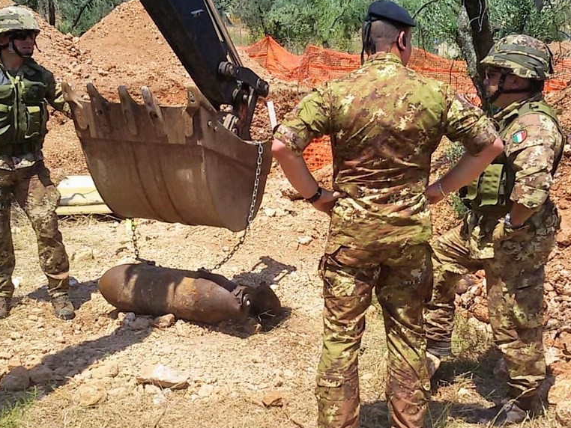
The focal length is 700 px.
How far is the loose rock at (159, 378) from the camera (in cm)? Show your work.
Edges: (140, 371), (189, 382)
True span ≈ 28.8 cm
Span in pixels = √((189 − 140)² + (382 − 371)²) = 50 px
Distance from the camera = focal length × true span / span in pixels = 700 × 28.8 / 50 = 403.2 cm
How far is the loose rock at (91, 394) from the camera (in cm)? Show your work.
Edges: (75, 396), (107, 396)
True span ≈ 17.6 cm
Span in pixels = 107 − 75 = 32 px
Distance from the camera = focal length × true span / span in pixels = 700 × 17.6 / 32 = 385.0 cm
